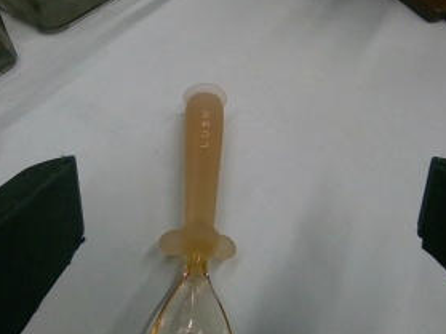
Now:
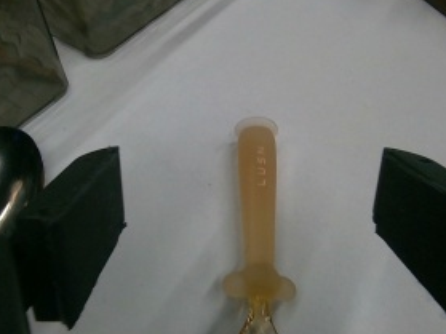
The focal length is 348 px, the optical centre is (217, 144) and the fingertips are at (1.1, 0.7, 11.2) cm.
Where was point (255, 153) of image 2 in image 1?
[200, 117]
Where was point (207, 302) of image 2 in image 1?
[145, 263]
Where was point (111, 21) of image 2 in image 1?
out of view
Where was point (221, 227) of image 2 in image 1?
[165, 192]
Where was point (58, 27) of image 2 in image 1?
[10, 3]
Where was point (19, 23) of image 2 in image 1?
out of view
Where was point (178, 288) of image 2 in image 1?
[115, 249]
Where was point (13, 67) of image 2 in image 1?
out of view
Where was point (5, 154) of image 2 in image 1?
out of view
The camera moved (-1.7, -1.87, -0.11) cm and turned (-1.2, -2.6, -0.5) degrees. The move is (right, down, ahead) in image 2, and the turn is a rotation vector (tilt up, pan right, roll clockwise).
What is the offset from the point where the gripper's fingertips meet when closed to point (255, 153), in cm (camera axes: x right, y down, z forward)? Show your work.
Match in image 1: (200, 117)
Lens distortion: small
Without the rotation = (200, 117) rotated by (1.2, 2.6, 0.5) degrees = (216, 110)
Shift in y = 110 − 153 = -43 px
Pixels from centre = 110 − 144 = -34 px
Depth = (focal length × move down − pixels from centre × move ahead) ÷ shift = (348 × (-1.87) − (-34) × (-0.11)) ÷ (-43) = (-650.76 − 3.74) ÷ (-43) = -654.5 ÷ (-43) = 15.2 cm
Right of the camera = (x − centre x) × depth ÷ focal length = (255 − 217) × 15.2 ÷ 348 = 1.7 cm
Down from the camera = (y − centre y) × depth ÷ focal length = (153 − 144) × 15.2 ÷ 348 = 0.4 cm
Offset = (right, down, depth) − fingertips = (1.7, 0.4, 15.2) − (1.1, 0.7, 11.2) = (0.6, -0.3, 4.0) cm
Between the fingers? no
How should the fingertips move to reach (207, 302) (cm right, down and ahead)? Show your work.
Match in image 1: (145, 263)
Lens distortion: small
Without the rotation = (145, 263) rotated by (1.2, 2.6, 0.5) degrees = (161, 253)
Shift in y = 253 − 302 = -49 px
Pixels from centre = 253 − 144 = 109 px
Depth = (focal length × move down − pixels from centre × move ahead) ÷ shift = (348 × (-1.87) − 109 × (-0.11)) ÷ (-49) = (-650.76 − (-11.99)) ÷ (-49) = -638.77 ÷ (-49) = 13.0 cm
Right of the camera = (x − centre x) × depth ÷ focal length = (207 − 217) × 13.0 ÷ 348 = -0.4 cm
Down from the camera = (y − centre y) × depth ÷ focal length = (302 − 144) × 13.0 ÷ 348 = 5.9 cm
Offset = (right, down, depth) − fingertips = (-0.4, 5.9, 13.0) − (1.1, 0.7, 11.2) = (-1.5, 5.2, 1.8) cm
Between the fingers? no
